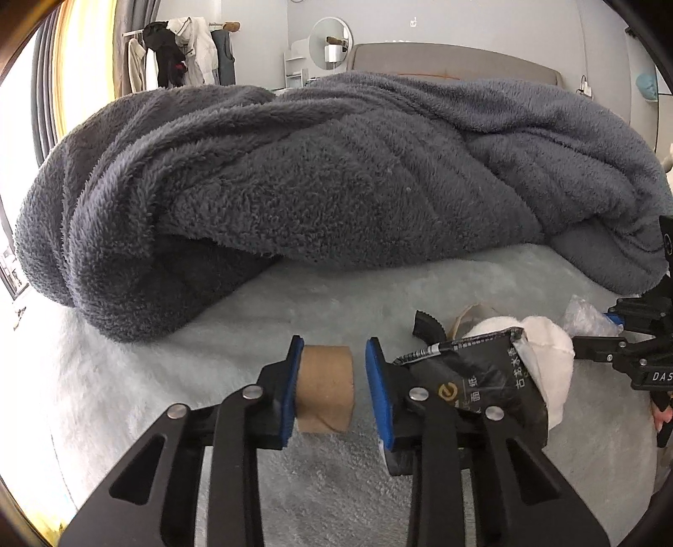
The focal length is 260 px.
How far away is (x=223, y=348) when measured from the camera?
0.158 meters

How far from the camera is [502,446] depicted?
0.049 metres

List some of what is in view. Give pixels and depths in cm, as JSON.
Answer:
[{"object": "black wrapper", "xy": [475, 378], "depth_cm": 8.7}, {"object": "cardboard tube", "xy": [326, 387], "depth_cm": 9.0}]

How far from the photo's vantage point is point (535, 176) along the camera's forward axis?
21.5 cm

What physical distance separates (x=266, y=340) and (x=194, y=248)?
7.8cm

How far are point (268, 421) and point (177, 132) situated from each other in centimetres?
14.3

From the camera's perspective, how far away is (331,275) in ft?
0.737

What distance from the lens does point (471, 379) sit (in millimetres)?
87

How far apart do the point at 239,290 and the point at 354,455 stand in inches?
6.35

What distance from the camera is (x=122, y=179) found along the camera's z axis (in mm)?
90

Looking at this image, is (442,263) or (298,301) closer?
(298,301)

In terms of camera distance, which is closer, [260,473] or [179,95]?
[260,473]

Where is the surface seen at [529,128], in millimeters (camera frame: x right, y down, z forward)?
(242, -186, 210)

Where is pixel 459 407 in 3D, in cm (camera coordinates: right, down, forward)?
(5.1, 5.2, 8.6)

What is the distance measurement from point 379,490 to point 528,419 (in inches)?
2.76

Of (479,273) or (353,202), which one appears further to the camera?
(479,273)

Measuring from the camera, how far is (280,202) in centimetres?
13.7

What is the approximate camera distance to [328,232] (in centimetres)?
16.3
